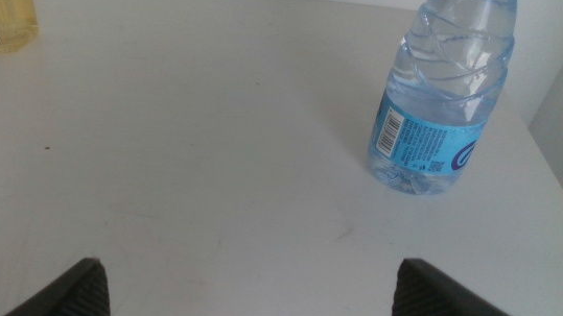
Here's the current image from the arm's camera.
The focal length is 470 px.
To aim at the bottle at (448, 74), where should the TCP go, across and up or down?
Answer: 11.5 centimeters right and 2.6 centimeters up
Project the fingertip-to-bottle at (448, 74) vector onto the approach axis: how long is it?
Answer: approximately 16.6 centimeters
